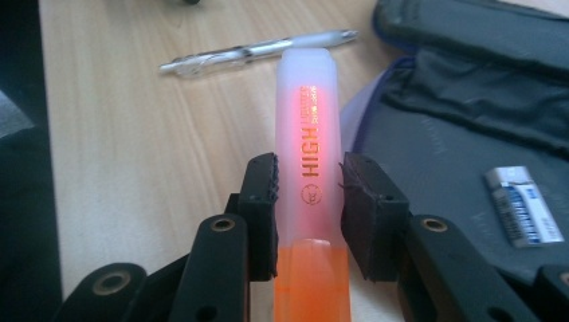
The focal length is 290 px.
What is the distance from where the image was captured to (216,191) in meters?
0.172

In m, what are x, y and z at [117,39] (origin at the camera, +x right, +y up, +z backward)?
(-0.129, 0.094, -0.224)

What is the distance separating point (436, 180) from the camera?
0.169m

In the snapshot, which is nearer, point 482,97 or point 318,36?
point 482,97

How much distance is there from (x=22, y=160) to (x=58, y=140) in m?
0.119

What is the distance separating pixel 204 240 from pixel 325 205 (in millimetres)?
41

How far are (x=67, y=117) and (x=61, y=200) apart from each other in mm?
59

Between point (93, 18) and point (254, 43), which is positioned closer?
point (254, 43)

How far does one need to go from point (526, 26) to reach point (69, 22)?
344 mm

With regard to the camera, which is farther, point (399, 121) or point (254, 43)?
point (254, 43)

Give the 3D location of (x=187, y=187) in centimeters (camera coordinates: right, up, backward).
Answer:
(-5.8, -1.6, -17.3)

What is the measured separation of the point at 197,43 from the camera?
0.223 metres

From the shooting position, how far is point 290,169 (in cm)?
9.5

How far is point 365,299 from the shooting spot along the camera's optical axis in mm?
149

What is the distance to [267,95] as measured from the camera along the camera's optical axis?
203 mm

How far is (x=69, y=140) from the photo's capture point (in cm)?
18.7

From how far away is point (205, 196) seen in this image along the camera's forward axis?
17.1cm
